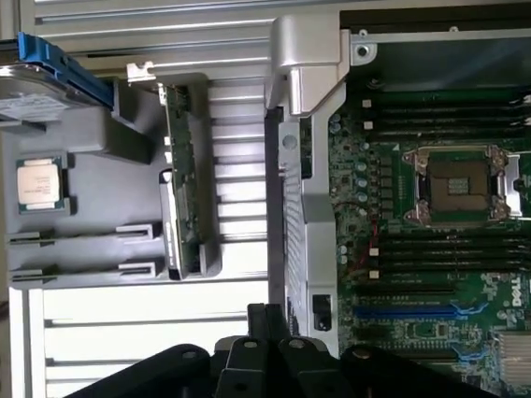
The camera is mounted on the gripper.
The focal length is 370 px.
How wide must the gripper open to fit around the CPU socket in meters? Answer: Best guess: 0.081 meters.
What's the depth to the CPU socket in meters? Answer: That's 0.347 meters.
Estimate depth: the green motherboard located at <434, 187>. (in meters) Answer: Maybe 0.348 meters.
How much distance lies between the CPU socket located at <458, 178> and the green motherboard located at <434, 187>, point to point in meters? Answer: Straight line: 0.025 meters.
